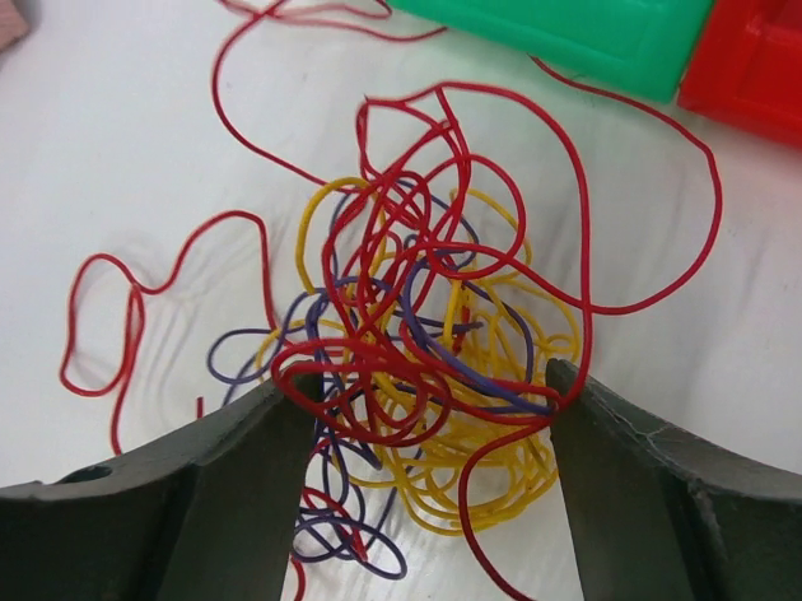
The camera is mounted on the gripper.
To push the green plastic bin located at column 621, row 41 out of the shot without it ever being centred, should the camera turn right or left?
Left.
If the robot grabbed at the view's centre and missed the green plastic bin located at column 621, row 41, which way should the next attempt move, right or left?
Right.
